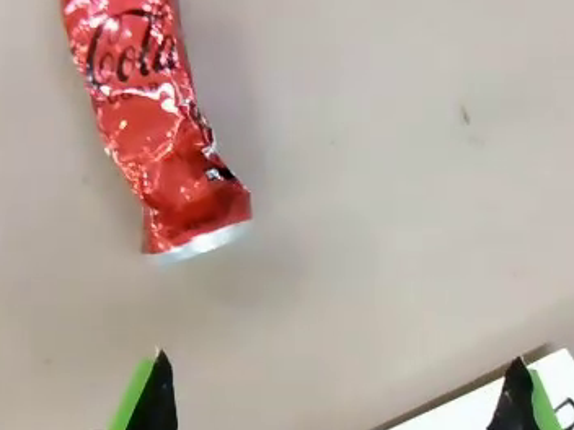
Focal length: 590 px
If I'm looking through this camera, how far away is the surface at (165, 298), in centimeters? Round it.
29 cm

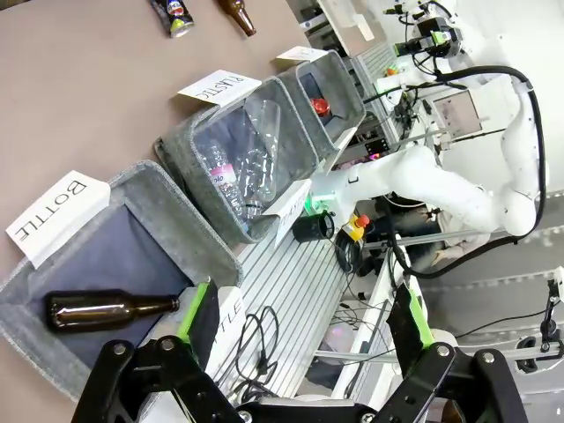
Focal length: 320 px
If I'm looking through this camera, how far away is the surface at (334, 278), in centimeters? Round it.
109 cm

